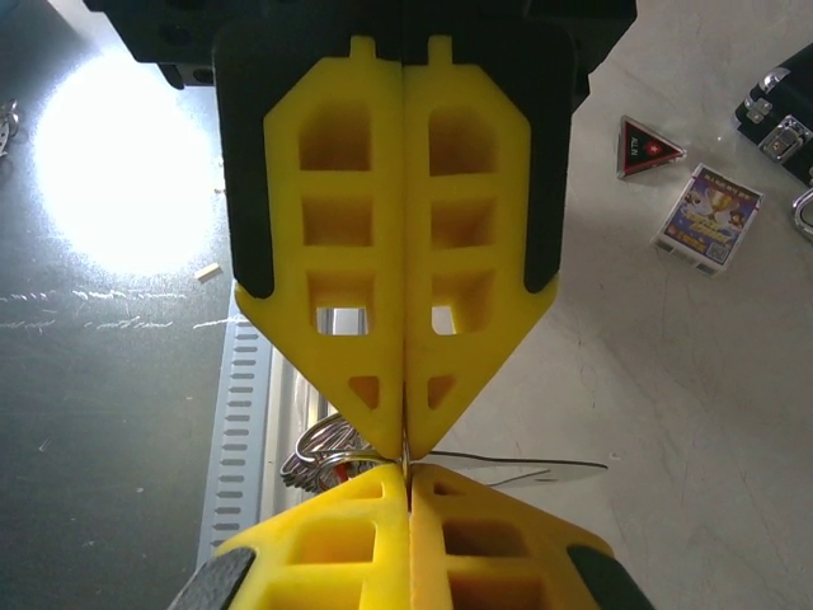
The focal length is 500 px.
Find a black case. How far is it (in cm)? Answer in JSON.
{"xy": [775, 115], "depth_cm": 42.5}
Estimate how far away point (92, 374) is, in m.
0.397
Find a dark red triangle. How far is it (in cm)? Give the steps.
Pixel: (644, 151)
Edge pixels: (618, 146), (682, 149)
Apparent size = sqrt((682 - 618)**2 + (149 - 146)**2) = 64 px
Physical size ~ 5.8 cm
Depth = focal length * physical size / apparent size = 500 * 5.8 / 64 = 45.3 cm
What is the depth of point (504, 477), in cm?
36.4
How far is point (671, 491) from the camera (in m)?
0.357
